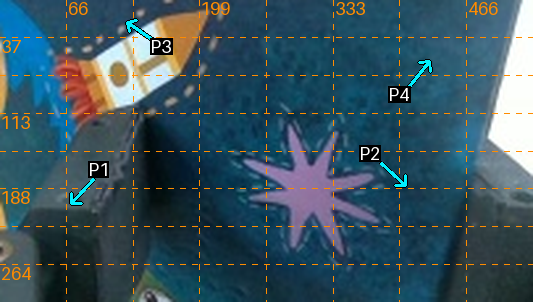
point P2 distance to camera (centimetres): 8
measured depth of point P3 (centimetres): 9
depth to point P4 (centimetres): 7
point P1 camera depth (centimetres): 7
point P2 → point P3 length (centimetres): 5
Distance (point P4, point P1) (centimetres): 5
